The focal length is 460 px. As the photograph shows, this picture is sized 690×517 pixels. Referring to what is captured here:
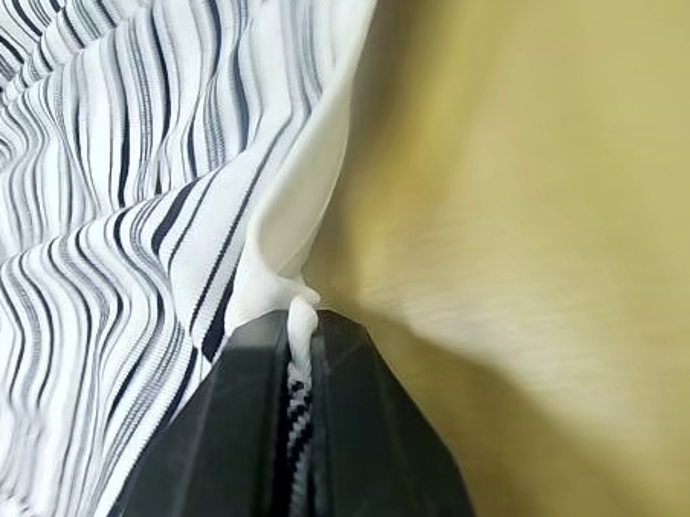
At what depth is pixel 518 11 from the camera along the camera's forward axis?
0.09m

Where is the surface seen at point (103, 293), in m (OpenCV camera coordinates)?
(-0.071, 0.010, 0.132)

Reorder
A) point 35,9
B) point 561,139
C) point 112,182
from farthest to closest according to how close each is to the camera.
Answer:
1. point 35,9
2. point 112,182
3. point 561,139

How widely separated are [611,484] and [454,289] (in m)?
0.04

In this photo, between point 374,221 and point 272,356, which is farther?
point 374,221

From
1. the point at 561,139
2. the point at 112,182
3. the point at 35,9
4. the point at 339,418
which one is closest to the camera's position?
the point at 339,418

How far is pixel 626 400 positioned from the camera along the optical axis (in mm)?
70

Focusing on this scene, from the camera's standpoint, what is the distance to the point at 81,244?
14.2cm

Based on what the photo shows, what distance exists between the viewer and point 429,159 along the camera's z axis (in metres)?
0.09

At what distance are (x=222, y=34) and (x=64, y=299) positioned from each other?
3.72 inches

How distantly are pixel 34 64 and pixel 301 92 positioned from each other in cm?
15.9

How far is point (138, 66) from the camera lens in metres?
0.14

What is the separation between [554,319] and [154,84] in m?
0.12

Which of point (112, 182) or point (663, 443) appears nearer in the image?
point (663, 443)

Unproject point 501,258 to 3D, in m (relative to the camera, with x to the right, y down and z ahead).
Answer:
(0.027, 0.000, 0.083)

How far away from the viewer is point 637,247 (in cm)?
7.4

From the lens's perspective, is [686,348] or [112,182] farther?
[112,182]

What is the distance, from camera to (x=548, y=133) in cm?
8.3

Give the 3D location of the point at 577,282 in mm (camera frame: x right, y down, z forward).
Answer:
(37, 4, 77)

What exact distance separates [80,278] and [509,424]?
0.13 metres

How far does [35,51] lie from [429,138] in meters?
0.19

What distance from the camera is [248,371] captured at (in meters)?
0.07

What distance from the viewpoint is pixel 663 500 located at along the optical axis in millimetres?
66
